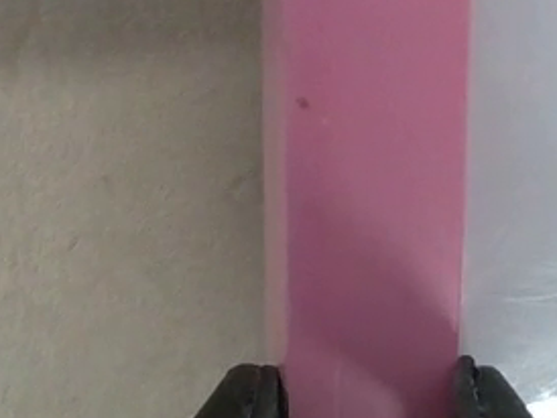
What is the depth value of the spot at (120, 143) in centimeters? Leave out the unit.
16.1
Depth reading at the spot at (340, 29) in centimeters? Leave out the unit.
7.4
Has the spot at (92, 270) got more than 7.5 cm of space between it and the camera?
yes
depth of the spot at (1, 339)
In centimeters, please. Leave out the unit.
17.2
